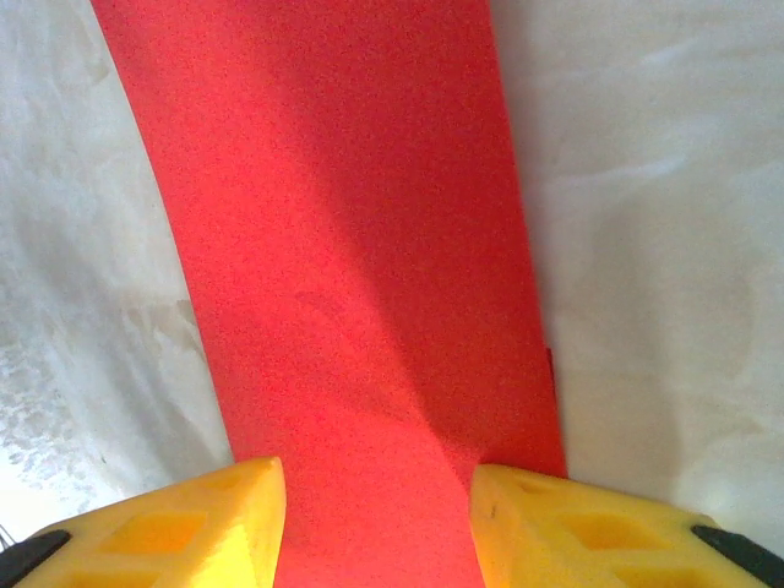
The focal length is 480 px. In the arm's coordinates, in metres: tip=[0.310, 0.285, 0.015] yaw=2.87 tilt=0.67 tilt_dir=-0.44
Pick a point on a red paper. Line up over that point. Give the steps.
Red paper: pixel (327, 141)
Going straight down, the gripper lands at: (416, 462)
Error right in the picture ≈ -0.019 m
Error up in the picture ≈ 0.062 m
Picture right, in the arm's axes = (cos(yaw), sin(yaw)) = (cos(2.87), sin(2.87)) = (-0.963, 0.268)
Picture up, in the arm's axes = (-sin(yaw), cos(yaw)) = (-0.268, -0.963)
Move = error right × picture right + error up × picture up = -0.019 × (-0.963, 0.268) + 0.062 × (-0.268, -0.963) = (0.002, -0.065) m
Target = tip + move = (0.310, 0.285) + (0.002, -0.065) = (0.312, 0.220) m
Length of the move = √(0.002² + (-0.065)²) = 0.065 m
Lined up before the move (within 0.02 m)? 0.065 ≥ 0.02, so no
